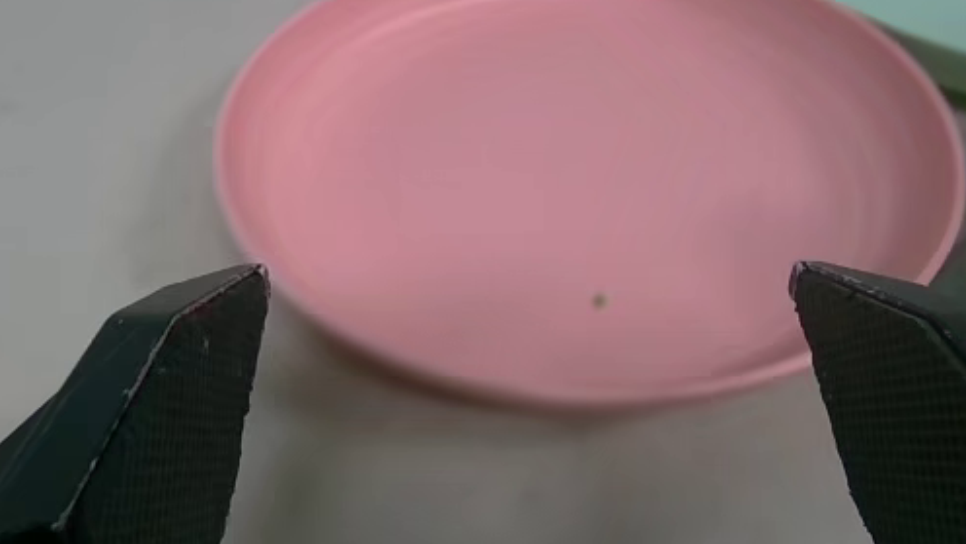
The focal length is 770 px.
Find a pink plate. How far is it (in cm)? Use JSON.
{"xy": [542, 170], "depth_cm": 21.7}
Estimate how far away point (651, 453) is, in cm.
15.7
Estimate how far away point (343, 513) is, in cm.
15.0
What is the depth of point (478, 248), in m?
0.197
